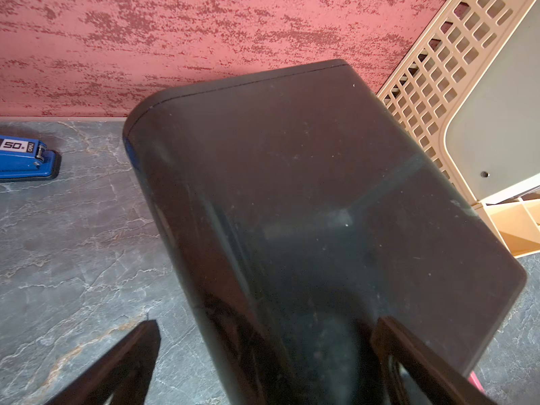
(1) Along the gripper's own up/down axis, how far is the blue stapler at (5, 165) from the gripper's pointing line?
Solution: up by 1.0 cm
(2) how far left or right do the fingers have to go to be in line with the blue stapler at (5, 165)
Solution: left by 28.1 cm
(3) The blue stapler at (5, 165): still ahead of the fingertips after they advance 28 cm in the direction they face?
Solution: nope
